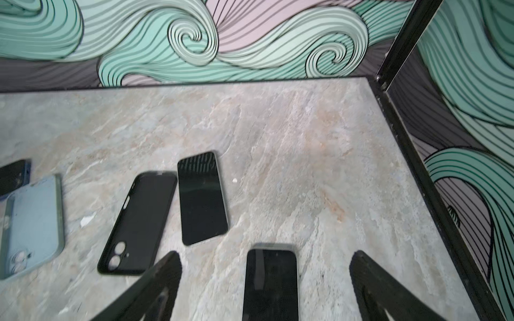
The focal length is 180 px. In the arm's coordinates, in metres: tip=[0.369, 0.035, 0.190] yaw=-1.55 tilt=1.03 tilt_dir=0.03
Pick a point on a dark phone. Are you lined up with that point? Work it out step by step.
Dark phone: pixel (270, 302)
Going straight down, the gripper lands at: (263, 273)
Gap right in the image ≈ 0.008 m
Gap up in the image ≈ -0.030 m
Image right, in the arm's axes = (cos(yaw), sin(yaw)) = (cos(-1.55), sin(-1.55)) = (0.021, -1.000)
Image up, in the arm's axes = (-sin(yaw), cos(yaw)) = (1.000, 0.021)
Move = gap right × image right + gap up × image up = 0.008 × (0.021, -1.000) + (-0.030) × (1.000, 0.021) = (-0.030, -0.009) m
Target = tip + move = (0.369, 0.035) + (-0.030, -0.009) = (0.339, 0.026) m
Distance to move = √((-0.030)² + (-0.009)²) = 0.031 m
Lined up (within 0.02 m)? 0.031 ≥ 0.02, so no
